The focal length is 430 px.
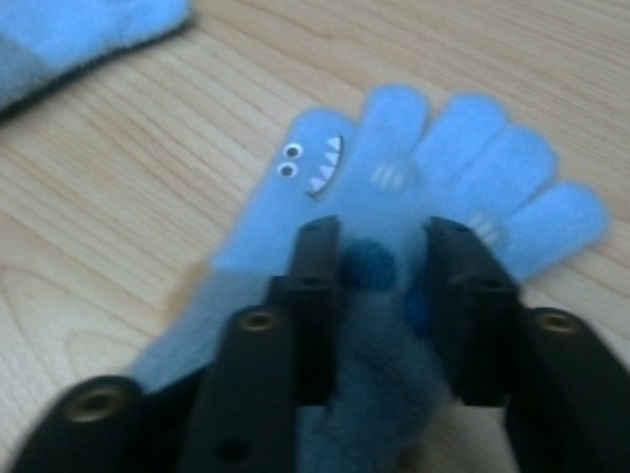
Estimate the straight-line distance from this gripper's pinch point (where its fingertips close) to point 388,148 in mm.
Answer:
30

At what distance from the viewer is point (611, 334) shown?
10.4 cm

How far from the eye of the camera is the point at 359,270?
3.75 inches

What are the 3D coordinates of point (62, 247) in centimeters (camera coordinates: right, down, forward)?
(-7.2, 0.3, 12.6)

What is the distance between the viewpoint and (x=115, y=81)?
156 millimetres

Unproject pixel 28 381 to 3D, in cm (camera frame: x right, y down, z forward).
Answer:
(-7.1, 3.6, 11.0)

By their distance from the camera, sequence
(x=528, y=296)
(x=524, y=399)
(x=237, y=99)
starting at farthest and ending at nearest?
(x=237, y=99)
(x=528, y=296)
(x=524, y=399)

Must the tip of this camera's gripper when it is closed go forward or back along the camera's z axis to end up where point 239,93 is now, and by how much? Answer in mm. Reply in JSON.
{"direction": "forward", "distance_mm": 38}

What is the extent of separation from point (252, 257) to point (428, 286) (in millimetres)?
40

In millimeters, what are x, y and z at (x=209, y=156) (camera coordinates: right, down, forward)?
(-33, -25, 138)

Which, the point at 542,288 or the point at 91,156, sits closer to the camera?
the point at 542,288

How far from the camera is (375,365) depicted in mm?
87

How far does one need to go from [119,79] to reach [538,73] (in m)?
0.15

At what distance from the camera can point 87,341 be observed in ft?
0.37

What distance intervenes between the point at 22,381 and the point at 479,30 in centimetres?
18.3

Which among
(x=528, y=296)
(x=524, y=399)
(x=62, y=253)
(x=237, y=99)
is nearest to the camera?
(x=524, y=399)

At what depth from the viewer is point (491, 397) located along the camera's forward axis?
7.1 cm

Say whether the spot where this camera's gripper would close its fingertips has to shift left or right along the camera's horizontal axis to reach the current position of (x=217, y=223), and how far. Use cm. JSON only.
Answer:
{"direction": "left", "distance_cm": 4.4}

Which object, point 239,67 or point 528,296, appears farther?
point 239,67

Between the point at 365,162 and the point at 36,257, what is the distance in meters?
0.10

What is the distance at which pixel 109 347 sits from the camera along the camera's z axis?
0.11 meters

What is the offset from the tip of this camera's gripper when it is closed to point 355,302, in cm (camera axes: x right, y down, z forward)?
(-0.7, 0.8, -1.9)

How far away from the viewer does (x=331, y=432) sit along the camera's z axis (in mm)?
82

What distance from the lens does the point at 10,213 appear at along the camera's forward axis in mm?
133

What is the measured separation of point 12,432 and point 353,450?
0.08m

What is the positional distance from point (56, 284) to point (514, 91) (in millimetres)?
155

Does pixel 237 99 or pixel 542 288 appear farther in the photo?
pixel 237 99
